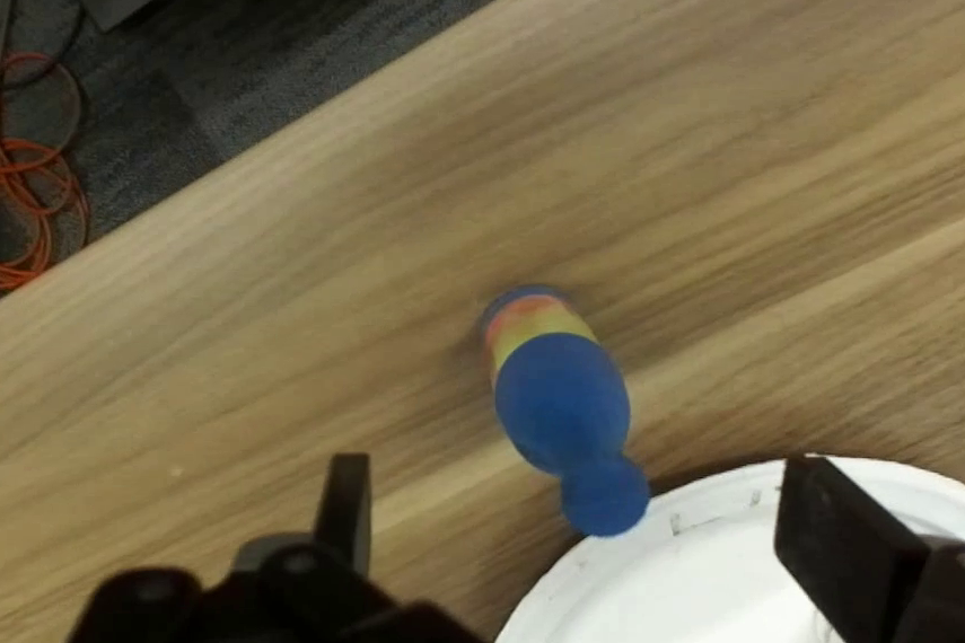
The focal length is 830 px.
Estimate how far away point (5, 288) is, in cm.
139.7
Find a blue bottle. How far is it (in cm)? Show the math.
Position in the image: (562, 402)
Endpoints: (516, 446), (620, 374)
Size in the image = √((620 − 516)² + (446 − 374)²) = 126 px
True size ≈ 3.0 cm
Depth = focal length × true size / size in the image = 830 × 3.0 / 126 = 19.8 cm
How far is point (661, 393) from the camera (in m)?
0.272
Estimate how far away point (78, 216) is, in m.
1.363
